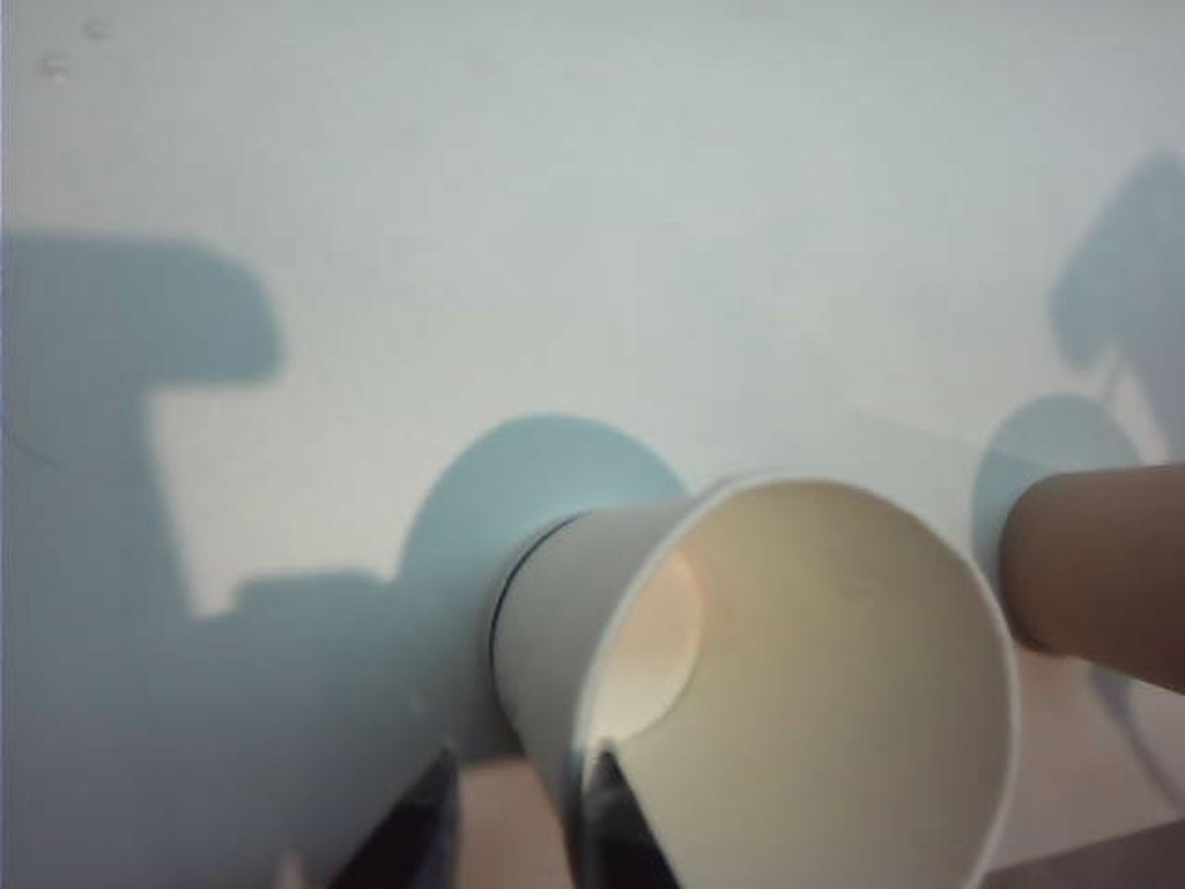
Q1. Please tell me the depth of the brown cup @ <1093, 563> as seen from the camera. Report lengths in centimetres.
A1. 21.5

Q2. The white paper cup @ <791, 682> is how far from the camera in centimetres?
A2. 16.9

